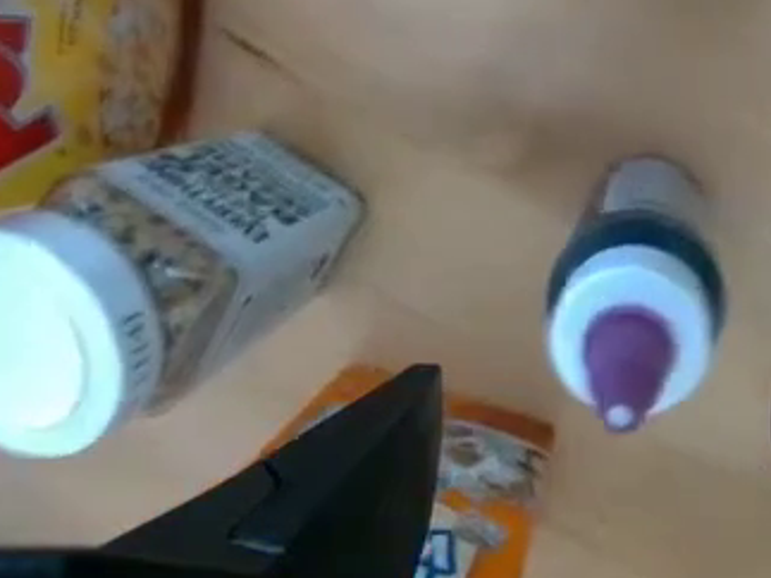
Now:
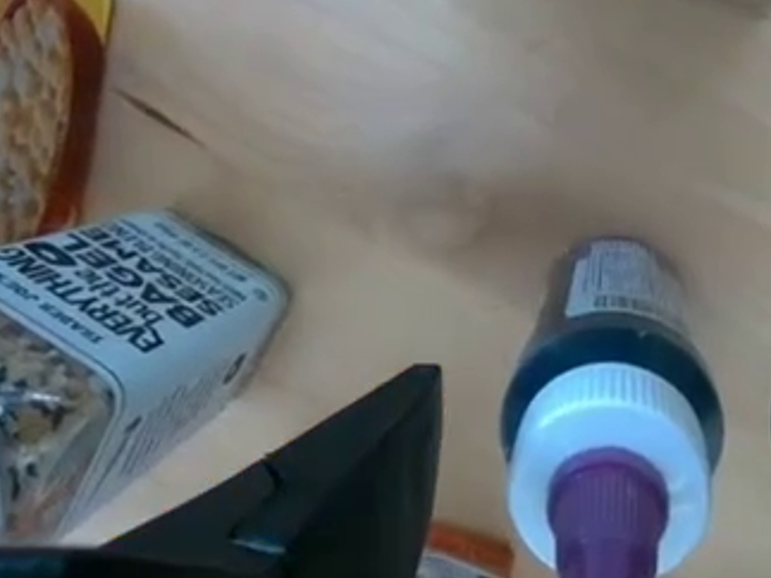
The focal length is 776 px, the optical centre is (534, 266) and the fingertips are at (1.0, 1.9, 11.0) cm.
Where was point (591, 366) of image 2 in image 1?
[620, 247]
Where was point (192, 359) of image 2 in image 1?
[289, 253]
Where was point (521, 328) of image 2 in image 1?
[563, 233]
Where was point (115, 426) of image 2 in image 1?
[236, 300]
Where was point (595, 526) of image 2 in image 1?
[618, 353]
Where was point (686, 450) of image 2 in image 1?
[695, 314]
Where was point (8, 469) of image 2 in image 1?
[165, 324]
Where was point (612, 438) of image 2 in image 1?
[636, 297]
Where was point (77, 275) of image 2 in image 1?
[199, 180]
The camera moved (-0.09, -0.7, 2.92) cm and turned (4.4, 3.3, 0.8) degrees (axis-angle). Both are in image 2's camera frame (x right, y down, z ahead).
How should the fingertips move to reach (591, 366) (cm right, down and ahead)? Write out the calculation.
In image 1: (620, 247)
Lens distortion: small
Without the rotation = (620, 247) rotated by (-4.4, -3.3, -0.8) degrees = (575, 306)
Parallax in y = 306 - 366 = -60 px
Pixels from centre = 306 - 266 = 40 px
Depth = (focal length × move down - pixels from centre × move ahead) / parallax = (776 × (-0.7) - 40 × 2.92) / (-60) = (-543.2 - 116.8) / (-60) = -660 / (-60) = 11.0 cm
Right of the camera = (x - centre x) × depth / focal length = (591 - 534) × 11.0 / 776 = 0.8 cm
Down from the camera = (y - centre y) × depth / focal length = (366 - 266) × 11.0 / 776 = 1.4 cm
From the fingertips = (right, down, depth) - fingertips = (0.8, 1.4, 11.0) - (1.0, 1.9, 11.0) = (-0.2, -0.5, 0.0) cm
Between the fingers? yes
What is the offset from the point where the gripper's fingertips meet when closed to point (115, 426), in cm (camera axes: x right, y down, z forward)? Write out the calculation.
In image 1: (236, 300)
Lens distortion: small
Without the rotation = (236, 300) rotated by (-4.4, -3.3, -0.8) degrees = (182, 366)
Parallax in x = 182 - 115 = 67 px
Pixels from centre = 182 - 534 = -352 px
Depth = (focal length × move right - pixels from centre × move ahead) / parallax = (776 × (-0.09) - (-352) × 2.92) / 67 = (-69.84 - (-1027.84)) / 67 = 958 / 67 = 14.3 cm
Right of the camera = (x - centre x) × depth / focal length = (115 - 534) × 14.3 / 776 = -7.7 cm
Down from the camera = (y - centre y) × depth / focal length = (426 - 266) × 14.3 / 776 = 2.9 cm
From the fingertips = (right, down, depth) - fingertips = (-7.7, 2.9, 14.3) - (1.0, 1.9, 11.0) = (-8.7, 1.0, 3.3) cm
Between the fingers? no
